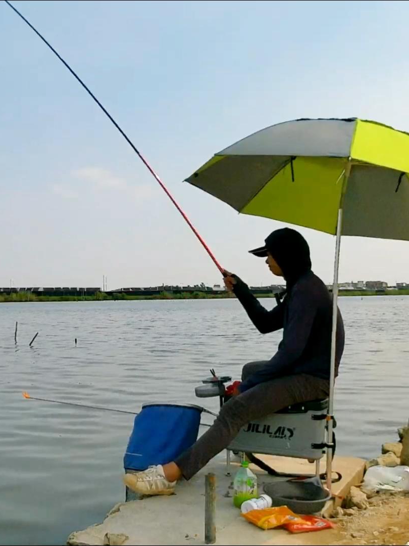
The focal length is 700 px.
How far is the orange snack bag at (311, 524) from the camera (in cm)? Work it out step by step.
Endpoints: (282, 527), (332, 522)
Actual size ≈ 30.6 cm
Apparent size = √((332 − 282)² + (527 − 522)²) = 50 px
Depth = focal length × actual size ÷ apparent size = 700 × 30.6 ÷ 50 = 428.4 cm
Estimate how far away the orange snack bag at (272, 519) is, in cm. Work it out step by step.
Endpoints: (247, 521), (295, 514)
Actual size ≈ 29.7 cm
Apparent size = √((295 − 247)² + (521 − 514)²) = 49 px
Depth = focal length × actual size ÷ apparent size = 700 × 29.7 ÷ 49 = 424.3 cm
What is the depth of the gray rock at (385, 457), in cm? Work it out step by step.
Endpoints: (366, 462), (400, 461)
Actual size ≈ 31.8 cm
Apparent size = √((400 − 366)² + (462 − 461)²) = 34 px
Depth = focal length × actual size ÷ apparent size = 700 × 31.8 ÷ 34 = 654.7 cm
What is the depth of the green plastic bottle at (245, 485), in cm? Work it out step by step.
Endpoints: (243, 456), (246, 501)
Actual size ≈ 30.0 cm
Apparent size = √((246 − 243)² + (501 − 456)²) = 45 px
Depth = focal length × actual size ÷ apparent size = 700 × 30.0 ÷ 45 = 466.7 cm
